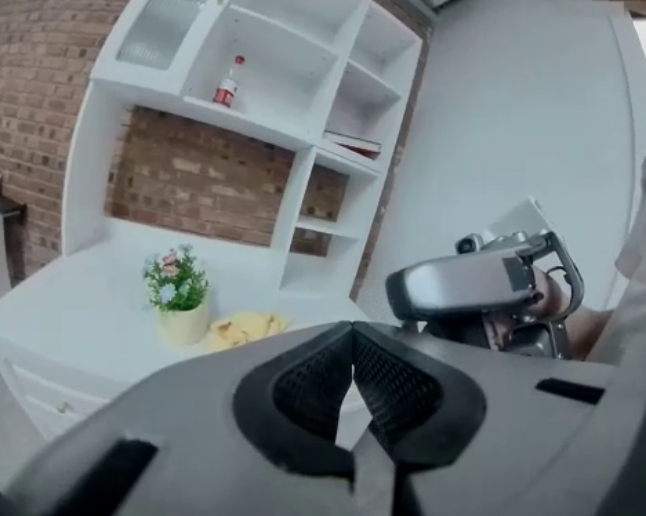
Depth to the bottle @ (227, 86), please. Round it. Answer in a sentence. The depth is 20 in.
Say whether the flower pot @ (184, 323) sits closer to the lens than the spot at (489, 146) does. yes
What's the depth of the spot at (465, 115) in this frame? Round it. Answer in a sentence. The spot at (465, 115) sits about 29 in away.
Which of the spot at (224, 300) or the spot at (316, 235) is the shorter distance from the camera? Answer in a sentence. That would be the spot at (224, 300).
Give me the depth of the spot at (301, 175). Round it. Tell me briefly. Depth: 26 in.
